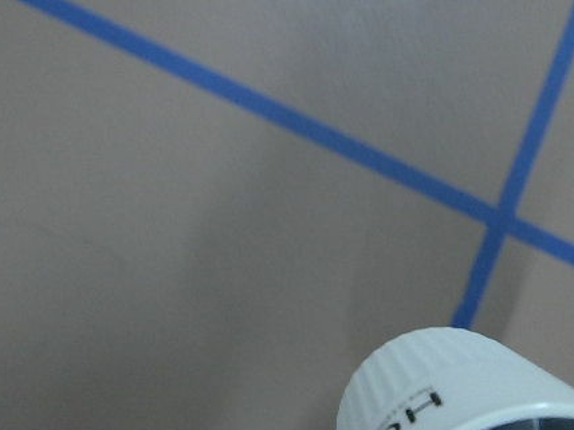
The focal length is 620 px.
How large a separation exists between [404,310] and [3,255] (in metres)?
0.179

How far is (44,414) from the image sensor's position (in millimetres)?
268

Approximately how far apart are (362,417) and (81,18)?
0.214 metres

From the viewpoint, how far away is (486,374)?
16.3 centimetres

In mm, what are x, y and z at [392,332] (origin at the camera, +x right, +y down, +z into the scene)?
(49, 55, 285)

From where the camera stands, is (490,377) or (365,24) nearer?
(490,377)

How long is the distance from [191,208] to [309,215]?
54mm

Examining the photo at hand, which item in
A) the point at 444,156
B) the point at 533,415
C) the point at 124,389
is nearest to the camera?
the point at 533,415

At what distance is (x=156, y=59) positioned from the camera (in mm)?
285

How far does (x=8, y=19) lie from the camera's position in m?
0.280

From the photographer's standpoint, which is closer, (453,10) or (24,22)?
(24,22)

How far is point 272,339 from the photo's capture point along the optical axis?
0.280 m

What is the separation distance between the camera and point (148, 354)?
0.274m

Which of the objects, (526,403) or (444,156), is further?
(444,156)

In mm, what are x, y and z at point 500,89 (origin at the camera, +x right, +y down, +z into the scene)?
(105, -62, 300)

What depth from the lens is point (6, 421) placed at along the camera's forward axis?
26.6 cm

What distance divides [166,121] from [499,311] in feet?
0.587

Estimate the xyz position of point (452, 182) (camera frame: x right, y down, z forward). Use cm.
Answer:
(7.9, -1.5, 29.4)

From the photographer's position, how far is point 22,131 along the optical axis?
10.89 inches

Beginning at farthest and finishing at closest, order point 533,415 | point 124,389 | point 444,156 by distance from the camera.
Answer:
point 444,156, point 124,389, point 533,415

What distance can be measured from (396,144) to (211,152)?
8.7cm

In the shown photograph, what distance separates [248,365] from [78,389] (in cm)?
7.3

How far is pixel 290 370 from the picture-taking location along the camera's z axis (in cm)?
27.9
